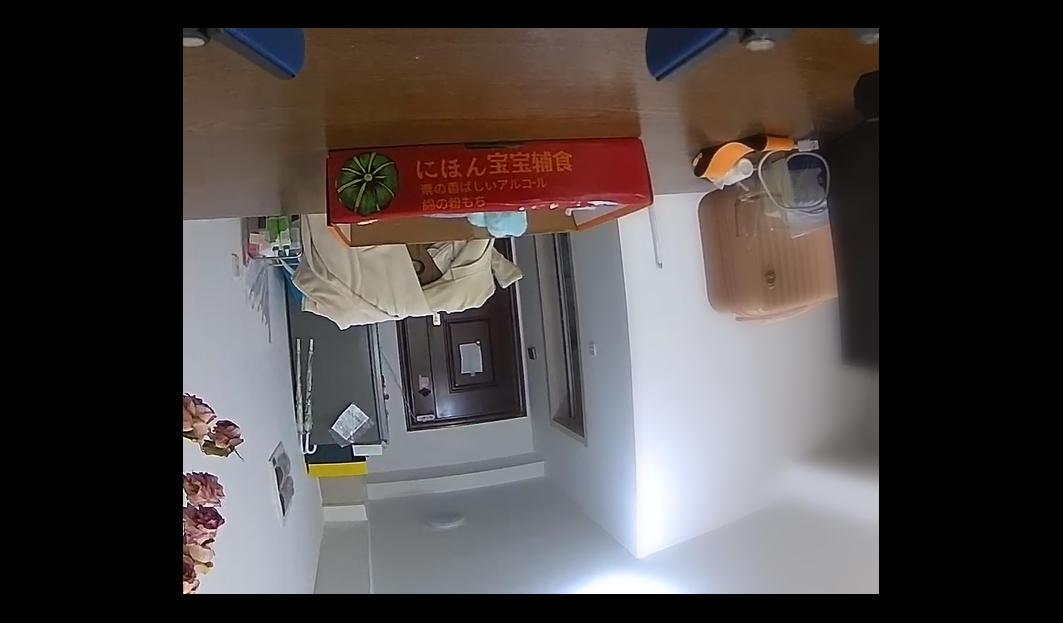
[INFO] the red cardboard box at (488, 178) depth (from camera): 0.48 m
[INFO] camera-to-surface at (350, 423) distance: 3.11 m
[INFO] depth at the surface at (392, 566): 3.26 m
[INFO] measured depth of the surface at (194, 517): 0.58 m
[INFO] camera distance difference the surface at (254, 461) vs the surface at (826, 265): 1.01 m
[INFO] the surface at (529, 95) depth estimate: 0.37 m
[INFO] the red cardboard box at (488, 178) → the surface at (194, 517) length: 0.60 m
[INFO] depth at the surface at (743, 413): 3.38 m
